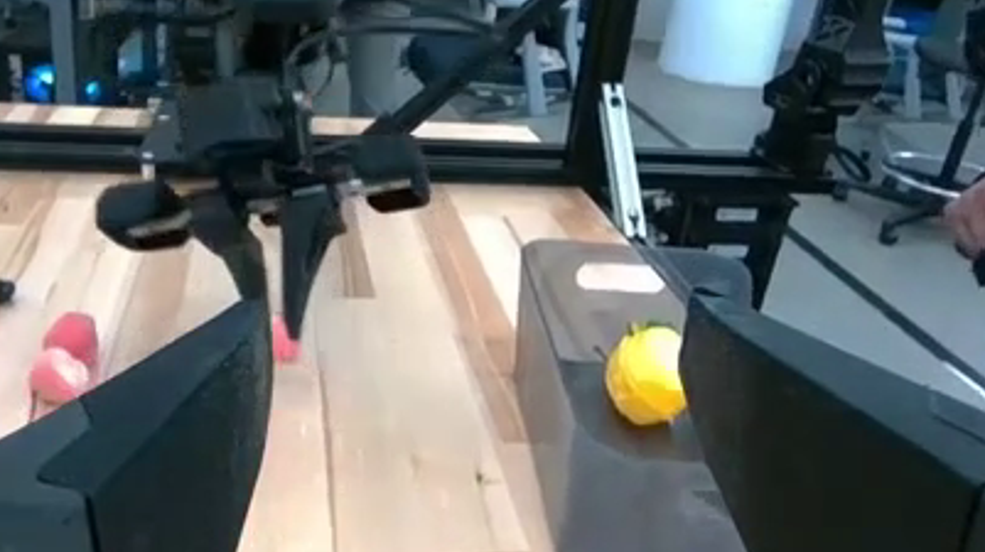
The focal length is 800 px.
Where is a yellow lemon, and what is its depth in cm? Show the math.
Pixel: (644, 359)
Edges: (639, 326), (647, 424)
Size in the image = sqrt((647 - 639)^2 + (424 - 326)^2) = 98 px
Real size ≈ 5.5 cm
Distance from the camera = focal length * real size / size in the image = 800 * 5.5 / 98 = 44.9 cm
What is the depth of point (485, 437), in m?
0.44
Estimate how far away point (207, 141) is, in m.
0.41
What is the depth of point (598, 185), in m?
0.79
